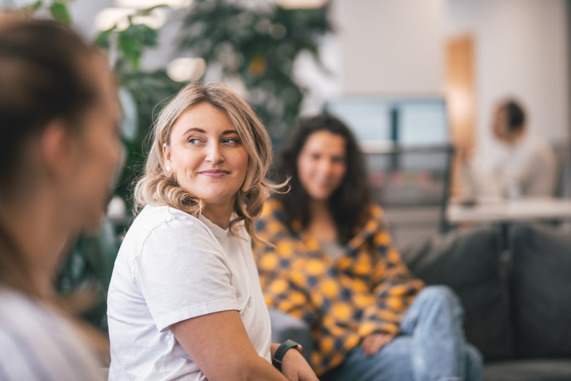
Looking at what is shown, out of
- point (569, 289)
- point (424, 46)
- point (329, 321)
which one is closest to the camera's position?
point (329, 321)

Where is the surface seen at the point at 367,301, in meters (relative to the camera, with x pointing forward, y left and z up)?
(1.96, -0.25, -0.34)

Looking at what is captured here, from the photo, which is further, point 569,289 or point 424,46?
point 424,46

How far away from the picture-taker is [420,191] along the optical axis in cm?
281

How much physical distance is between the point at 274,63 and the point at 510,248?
7.17ft

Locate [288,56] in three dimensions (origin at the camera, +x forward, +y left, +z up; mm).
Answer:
(4062, -20, 859)

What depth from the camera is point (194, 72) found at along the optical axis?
3.90m

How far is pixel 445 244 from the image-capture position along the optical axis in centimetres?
225

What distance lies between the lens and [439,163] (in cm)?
275

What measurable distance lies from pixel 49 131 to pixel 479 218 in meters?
2.92

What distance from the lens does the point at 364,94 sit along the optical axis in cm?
519

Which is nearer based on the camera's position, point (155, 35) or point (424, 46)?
point (155, 35)

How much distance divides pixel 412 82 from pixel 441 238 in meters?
3.28

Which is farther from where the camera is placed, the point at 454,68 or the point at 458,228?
the point at 454,68

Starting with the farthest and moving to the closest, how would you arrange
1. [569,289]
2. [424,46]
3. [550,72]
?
[550,72] → [424,46] → [569,289]

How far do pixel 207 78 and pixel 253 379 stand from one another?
303 centimetres

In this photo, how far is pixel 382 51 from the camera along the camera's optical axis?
5.28 metres

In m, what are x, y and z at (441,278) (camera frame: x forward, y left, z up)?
(2.22, -0.55, -0.31)

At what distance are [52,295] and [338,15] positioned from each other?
4.96 m

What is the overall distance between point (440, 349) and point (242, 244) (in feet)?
2.65

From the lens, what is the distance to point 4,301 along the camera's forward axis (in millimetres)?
563

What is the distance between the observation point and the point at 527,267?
2254 millimetres

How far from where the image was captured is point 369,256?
2072 millimetres
